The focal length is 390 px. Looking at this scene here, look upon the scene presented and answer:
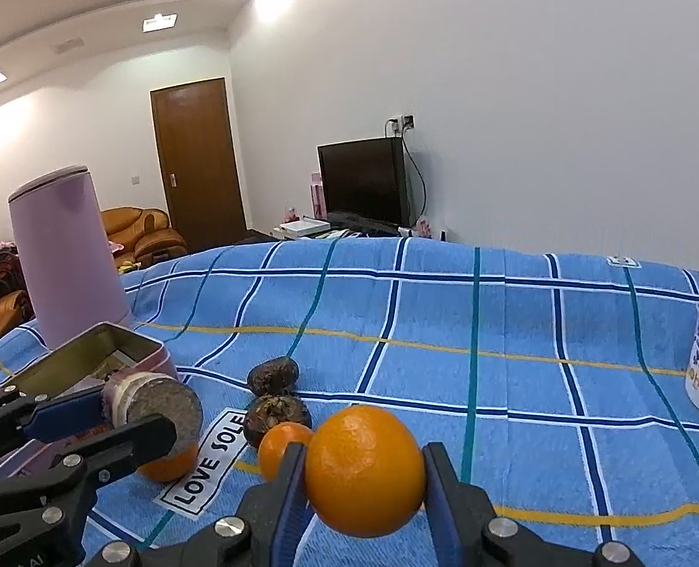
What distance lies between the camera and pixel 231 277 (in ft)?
1.43

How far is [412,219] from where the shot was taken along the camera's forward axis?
6.127 feet

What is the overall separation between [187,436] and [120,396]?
0.114 ft

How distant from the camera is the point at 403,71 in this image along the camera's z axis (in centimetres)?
169.9

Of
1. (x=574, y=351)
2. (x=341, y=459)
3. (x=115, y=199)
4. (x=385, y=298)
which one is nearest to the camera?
(x=341, y=459)

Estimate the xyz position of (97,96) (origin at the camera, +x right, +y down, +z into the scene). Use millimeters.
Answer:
(-2761, -2236, 3255)

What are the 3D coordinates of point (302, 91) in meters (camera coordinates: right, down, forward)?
(-0.348, -1.439, 2.606)

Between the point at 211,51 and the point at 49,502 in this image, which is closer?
the point at 49,502

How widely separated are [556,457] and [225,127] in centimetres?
466.2

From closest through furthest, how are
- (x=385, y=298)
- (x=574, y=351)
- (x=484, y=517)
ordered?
(x=484, y=517) < (x=574, y=351) < (x=385, y=298)

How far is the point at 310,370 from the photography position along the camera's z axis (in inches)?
11.69

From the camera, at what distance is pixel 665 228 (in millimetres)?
878

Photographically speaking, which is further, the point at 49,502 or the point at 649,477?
the point at 649,477

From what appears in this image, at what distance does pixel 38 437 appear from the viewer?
0.390 feet

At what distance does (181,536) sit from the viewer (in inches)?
6.12

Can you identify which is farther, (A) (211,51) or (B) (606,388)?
(A) (211,51)

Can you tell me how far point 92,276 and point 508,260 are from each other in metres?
0.47

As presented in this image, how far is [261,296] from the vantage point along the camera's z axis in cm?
40.5

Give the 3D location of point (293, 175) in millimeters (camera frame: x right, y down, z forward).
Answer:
(-455, -903, 3087)

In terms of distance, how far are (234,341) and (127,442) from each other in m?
0.25

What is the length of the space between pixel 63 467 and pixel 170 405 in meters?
0.06

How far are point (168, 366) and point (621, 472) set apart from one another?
12.44 inches

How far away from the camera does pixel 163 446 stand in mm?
132
